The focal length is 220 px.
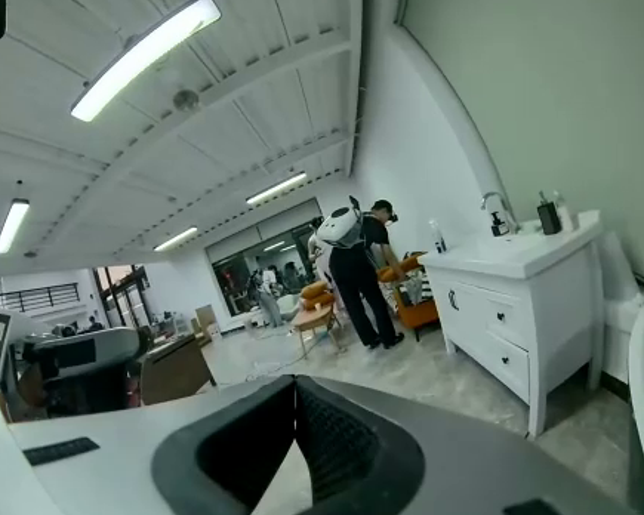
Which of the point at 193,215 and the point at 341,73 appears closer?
the point at 341,73

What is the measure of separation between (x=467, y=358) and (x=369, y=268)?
44.12 inches

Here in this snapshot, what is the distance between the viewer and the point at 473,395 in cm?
103.5

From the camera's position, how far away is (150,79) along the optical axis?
1.218m

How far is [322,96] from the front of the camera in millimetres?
2495

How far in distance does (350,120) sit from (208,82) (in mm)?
2073

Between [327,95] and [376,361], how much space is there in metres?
3.096

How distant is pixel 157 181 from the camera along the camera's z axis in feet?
8.420

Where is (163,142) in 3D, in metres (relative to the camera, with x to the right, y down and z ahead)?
(-1.546, -1.166, 1.782)

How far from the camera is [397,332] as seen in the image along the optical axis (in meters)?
2.338

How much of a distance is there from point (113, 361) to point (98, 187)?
301.2 centimetres

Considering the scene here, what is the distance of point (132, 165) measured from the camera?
1765 millimetres

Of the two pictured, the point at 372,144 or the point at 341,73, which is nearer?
the point at 341,73

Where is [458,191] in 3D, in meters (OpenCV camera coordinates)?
(1.049, -0.508, 1.572)

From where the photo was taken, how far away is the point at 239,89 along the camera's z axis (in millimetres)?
1655

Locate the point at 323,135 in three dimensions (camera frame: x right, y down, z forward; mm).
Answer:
(49, -2044, 3506)

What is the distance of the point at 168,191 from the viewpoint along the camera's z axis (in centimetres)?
294.3

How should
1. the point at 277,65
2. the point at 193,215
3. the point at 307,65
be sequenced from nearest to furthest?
1. the point at 277,65
2. the point at 307,65
3. the point at 193,215

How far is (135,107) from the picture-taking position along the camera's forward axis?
1.380 metres

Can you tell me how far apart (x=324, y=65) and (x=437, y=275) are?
7.632ft

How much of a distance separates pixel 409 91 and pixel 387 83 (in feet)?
1.336

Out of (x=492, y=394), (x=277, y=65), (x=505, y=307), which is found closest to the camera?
(x=505, y=307)

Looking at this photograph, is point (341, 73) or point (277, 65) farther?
point (341, 73)
